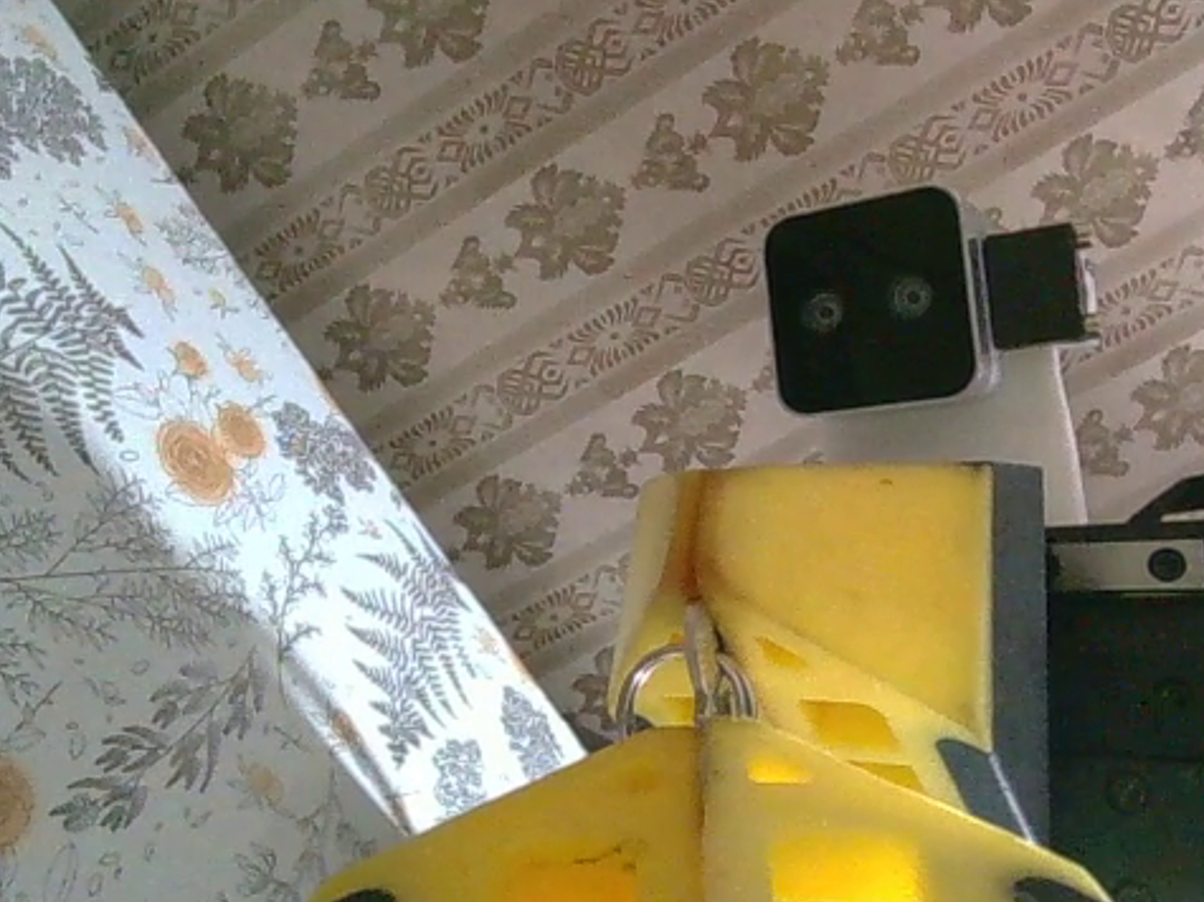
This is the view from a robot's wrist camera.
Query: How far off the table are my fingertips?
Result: around 23.8 centimetres
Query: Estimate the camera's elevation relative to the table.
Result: around 27.0 centimetres
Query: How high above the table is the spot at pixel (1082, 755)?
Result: around 26.9 centimetres
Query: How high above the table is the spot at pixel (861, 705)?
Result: around 25.1 centimetres
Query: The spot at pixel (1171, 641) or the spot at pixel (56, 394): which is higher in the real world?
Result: the spot at pixel (1171, 641)
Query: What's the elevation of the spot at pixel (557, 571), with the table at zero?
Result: around 2.8 centimetres
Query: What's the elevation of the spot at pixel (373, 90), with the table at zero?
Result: around 10.1 centimetres
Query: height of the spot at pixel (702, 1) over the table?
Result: around 28.6 centimetres
